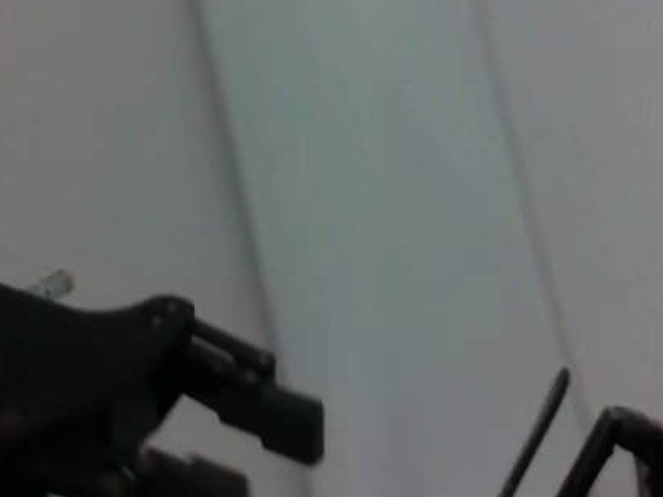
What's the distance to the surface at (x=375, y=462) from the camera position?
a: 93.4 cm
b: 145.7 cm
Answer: a
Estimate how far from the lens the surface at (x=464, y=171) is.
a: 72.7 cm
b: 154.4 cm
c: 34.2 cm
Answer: a
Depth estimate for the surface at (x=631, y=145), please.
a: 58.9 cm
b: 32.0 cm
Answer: a
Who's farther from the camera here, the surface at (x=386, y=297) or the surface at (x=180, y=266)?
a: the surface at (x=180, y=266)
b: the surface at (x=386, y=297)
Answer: a
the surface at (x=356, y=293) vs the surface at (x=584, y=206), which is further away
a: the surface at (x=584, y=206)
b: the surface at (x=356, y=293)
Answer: b
